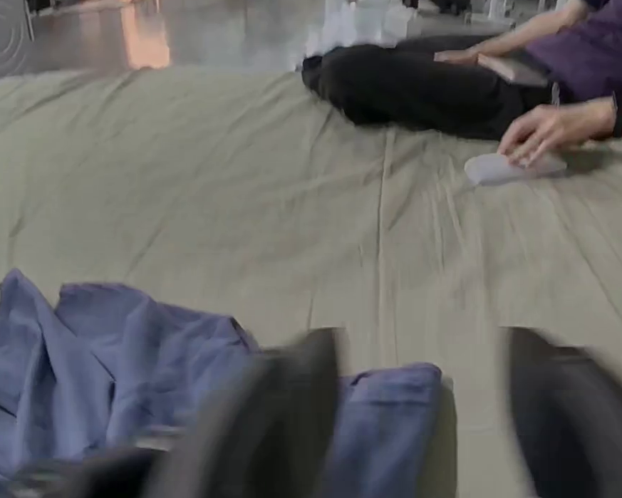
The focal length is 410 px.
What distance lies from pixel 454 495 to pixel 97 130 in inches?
30.21

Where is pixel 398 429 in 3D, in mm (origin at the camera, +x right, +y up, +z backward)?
(50, -119, -247)

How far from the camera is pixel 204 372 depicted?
0.329 meters

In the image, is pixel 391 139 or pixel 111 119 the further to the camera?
pixel 111 119

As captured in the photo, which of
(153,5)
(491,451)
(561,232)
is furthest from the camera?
(153,5)

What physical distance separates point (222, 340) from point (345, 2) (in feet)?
15.213

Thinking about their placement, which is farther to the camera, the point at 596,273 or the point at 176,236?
the point at 176,236

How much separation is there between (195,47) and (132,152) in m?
2.881

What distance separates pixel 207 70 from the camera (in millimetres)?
895

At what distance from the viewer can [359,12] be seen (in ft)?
11.627

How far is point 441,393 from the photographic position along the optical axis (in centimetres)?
29.4

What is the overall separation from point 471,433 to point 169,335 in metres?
0.260

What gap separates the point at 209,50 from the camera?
2.903m

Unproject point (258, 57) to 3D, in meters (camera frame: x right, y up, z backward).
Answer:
(-0.420, 1.305, -2.636)

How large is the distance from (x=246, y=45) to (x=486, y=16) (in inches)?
93.18

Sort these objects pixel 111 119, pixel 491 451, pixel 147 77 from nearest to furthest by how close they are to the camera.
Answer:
pixel 491 451 → pixel 111 119 → pixel 147 77

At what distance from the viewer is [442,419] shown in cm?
27.8

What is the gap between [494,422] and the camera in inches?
10.52

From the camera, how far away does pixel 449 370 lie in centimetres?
30.7

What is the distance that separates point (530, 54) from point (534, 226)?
1.376 ft

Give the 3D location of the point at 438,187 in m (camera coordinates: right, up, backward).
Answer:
(0.159, 0.076, -0.484)

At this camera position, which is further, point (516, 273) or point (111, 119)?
point (111, 119)

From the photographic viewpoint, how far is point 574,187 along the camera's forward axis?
451mm
